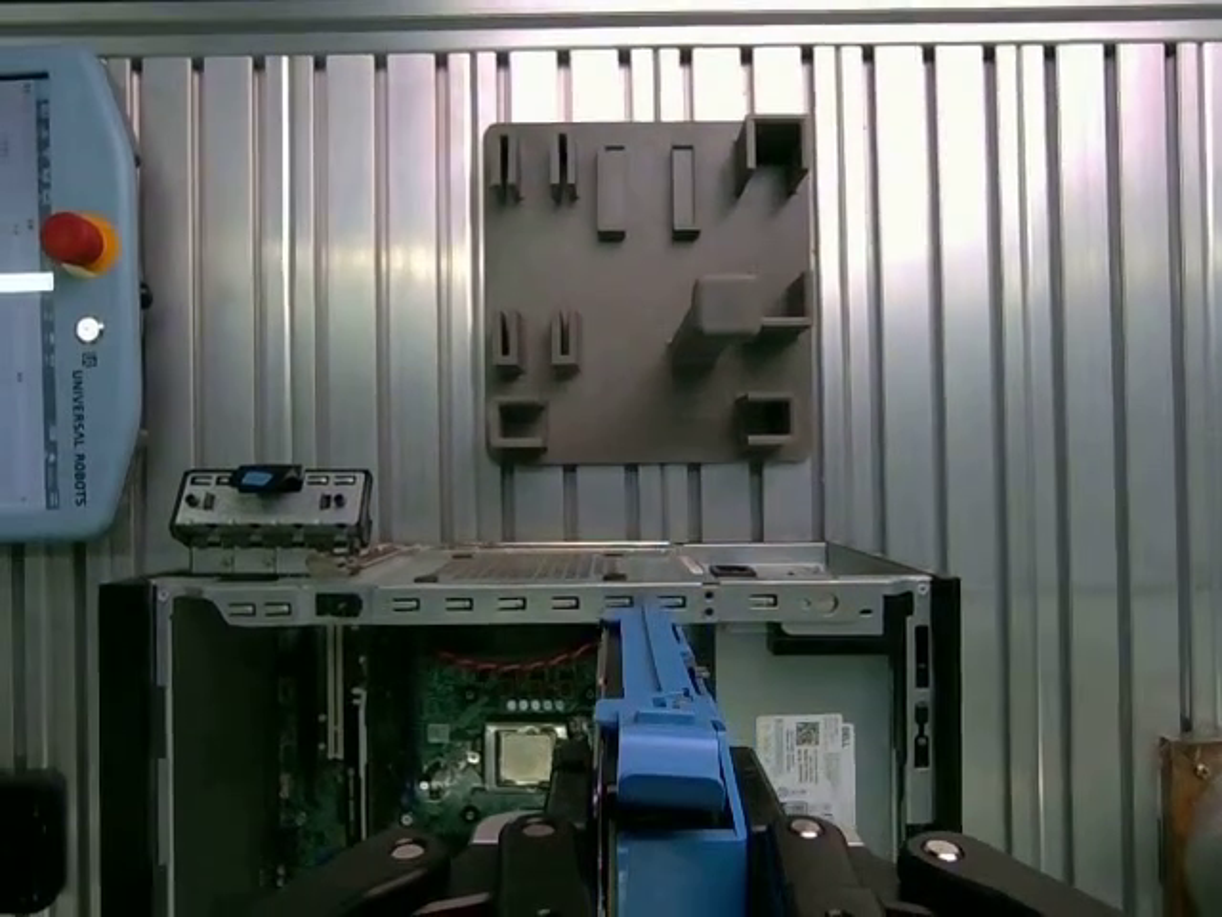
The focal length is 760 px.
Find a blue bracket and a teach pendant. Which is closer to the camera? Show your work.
Blue bracket: at (659, 734), depth ~ 12.7 cm
Teach pendant: at (58, 287), depth ~ 44.2 cm
Comparison: 12.7 < 44.2
Closer to the camera: blue bracket
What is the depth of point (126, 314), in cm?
44.1
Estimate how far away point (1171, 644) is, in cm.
49.0
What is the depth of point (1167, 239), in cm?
49.3
